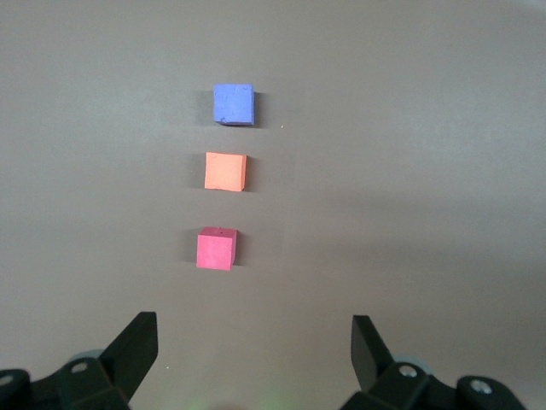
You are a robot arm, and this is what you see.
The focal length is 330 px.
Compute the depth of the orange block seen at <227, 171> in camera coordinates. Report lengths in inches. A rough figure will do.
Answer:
The camera depth at the orange block seen at <227, 171> is 21 in.
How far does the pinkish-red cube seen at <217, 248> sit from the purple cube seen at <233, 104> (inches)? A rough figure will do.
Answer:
Going straight from the purple cube seen at <233, 104> to the pinkish-red cube seen at <217, 248> covers 9 in.
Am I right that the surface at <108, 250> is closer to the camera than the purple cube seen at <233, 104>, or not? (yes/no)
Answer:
No
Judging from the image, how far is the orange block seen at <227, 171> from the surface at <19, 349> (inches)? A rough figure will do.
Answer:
A straight line from the orange block seen at <227, 171> to the surface at <19, 349> would be 23 in long.
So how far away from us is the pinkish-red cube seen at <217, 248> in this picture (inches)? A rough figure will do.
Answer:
From the lens, the pinkish-red cube seen at <217, 248> is about 22 in away.
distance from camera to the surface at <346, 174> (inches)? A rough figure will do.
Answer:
The distance from the camera to the surface at <346, 174> is 24 in.
